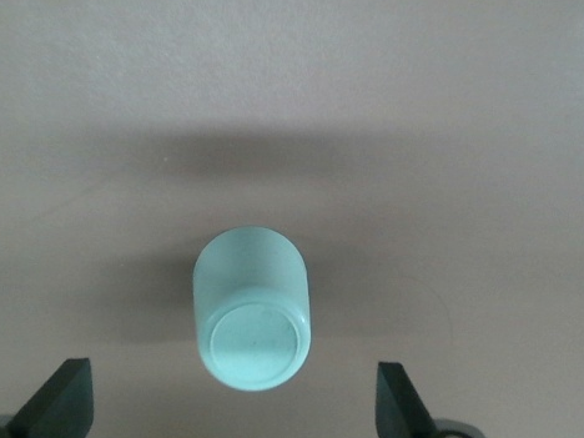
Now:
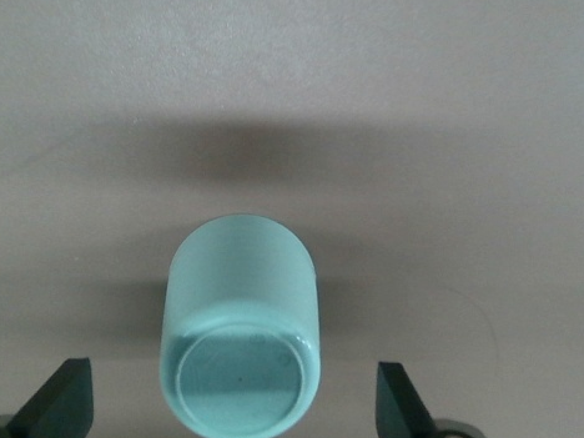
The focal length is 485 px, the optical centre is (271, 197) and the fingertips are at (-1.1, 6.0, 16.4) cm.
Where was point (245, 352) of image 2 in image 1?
[257, 324]
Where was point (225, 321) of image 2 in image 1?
[242, 303]
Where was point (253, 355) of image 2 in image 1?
[263, 325]
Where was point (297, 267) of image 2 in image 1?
[292, 266]
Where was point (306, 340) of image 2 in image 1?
[300, 315]
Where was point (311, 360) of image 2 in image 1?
[304, 329]
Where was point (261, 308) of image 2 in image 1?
[267, 294]
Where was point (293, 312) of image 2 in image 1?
[290, 297]
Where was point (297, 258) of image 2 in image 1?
[293, 260]
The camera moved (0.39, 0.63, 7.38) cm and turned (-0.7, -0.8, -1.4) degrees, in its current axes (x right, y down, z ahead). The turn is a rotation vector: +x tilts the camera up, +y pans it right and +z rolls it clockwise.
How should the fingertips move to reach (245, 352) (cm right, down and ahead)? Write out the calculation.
Match in image 1: (257, 324)
Lens distortion: small
Corrected for the turn = (257, 324) rotated by (0.7, 0.8, 1.4) degrees = (261, 317)
Parallax in y = 317 - 352 = -35 px
Pixels from centre = 317 - 197 = 120 px
Depth = (focal length × move down - pixels from centre × move ahead) / parallax = (485 × 0.63 - 120 × 7.38) / (-35) = (305.55 - 885.6) / (-35) = -580.05 / (-35) = 16.6 cm
Right of the camera = (x - centre x) × depth / focal length = (245 - 271) × 16.6 / 485 = -0.9 cm
Down from the camera = (y - centre y) × depth / focal length = (352 - 197) × 16.6 / 485 = 5.3 cm
Offset = (right, down, depth) - fingertips = (-0.9, 5.3, 16.6) - (-1.1, 6.0, 16.4) = (0.2, -0.7, 0.2) cm
Is that point where the fingertips would close? yes
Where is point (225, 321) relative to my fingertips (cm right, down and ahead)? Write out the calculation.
Match in image 1: (242, 303)
Lens distortion: small
Corrected for the turn = (242, 303) rotated by (0.7, 0.8, 1.4) degrees = (246, 296)
Parallax in y = 296 - 321 = -25 px
Pixels from centre = 296 - 197 = 99 px
Depth = (focal length × move down - pixels from centre × move ahead) / parallax = (485 × 0.63 - 99 × 7.38) / (-25) = (305.55 - 730.62) / (-25) = -425.07 / (-25) = 17.0 cm
Right of the camera = (x - centre x) × depth / focal length = (225 - 271) × 17.0 / 485 = -1.6 cm
Down from the camera = (y - centre y) × depth / focal length = (321 - 197) × 17.0 / 485 = 4.3 cm
Offset = (right, down, depth) - fingertips = (-1.6, 4.3, 17.0) - (-1.1, 6.0, 16.4) = (-0.5, -1.7, 0.6) cm
Is that point where the fingertips would close? maybe
